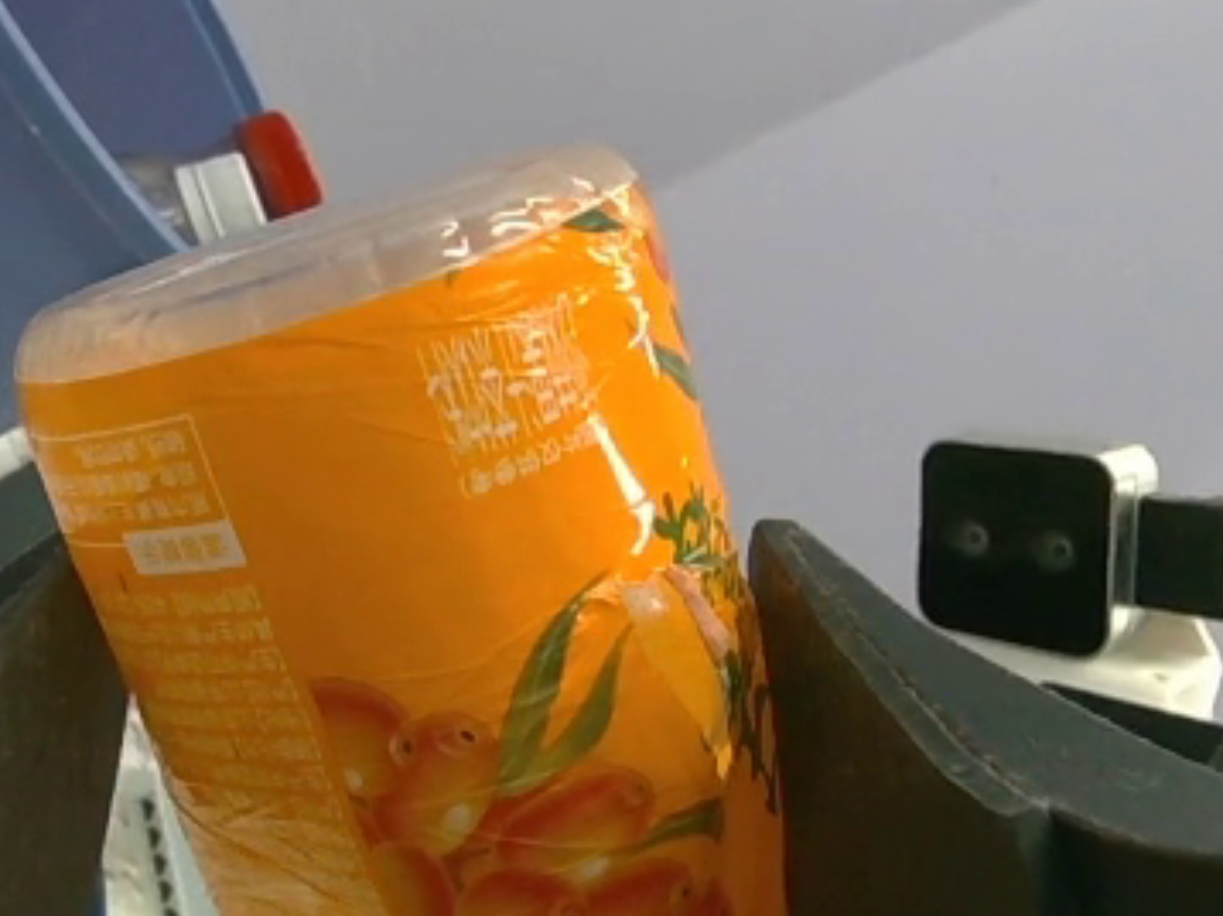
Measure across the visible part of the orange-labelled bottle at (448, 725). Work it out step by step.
Real size ~ 5.6 cm
Edges: (175, 797), (760, 644)
Apparent size = sqrt((760 - 175)**2 + (797 - 644)**2) = 605 px
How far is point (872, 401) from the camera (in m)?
0.882
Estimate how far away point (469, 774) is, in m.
0.108
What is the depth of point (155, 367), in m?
0.104
